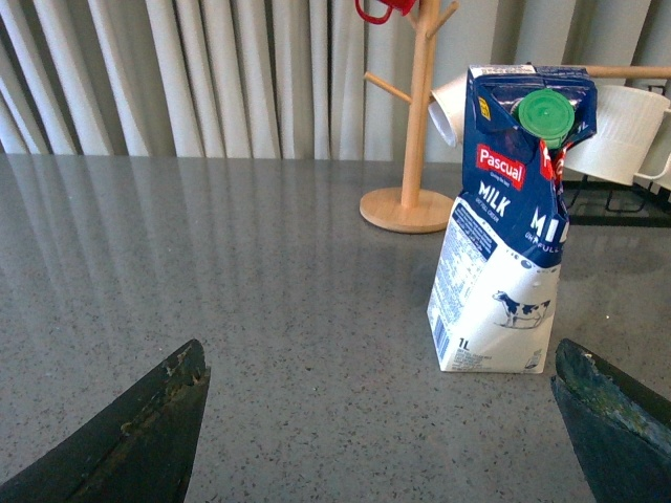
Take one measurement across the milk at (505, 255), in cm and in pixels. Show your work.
True size ≈ 19.7 cm
Opposite edges: (486, 371), (537, 66)
Size in the image = √((537 - 486)² + (371 - 66)²) = 309 px
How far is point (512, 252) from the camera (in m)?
0.238
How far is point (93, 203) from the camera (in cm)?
56.6
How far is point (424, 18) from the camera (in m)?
0.418
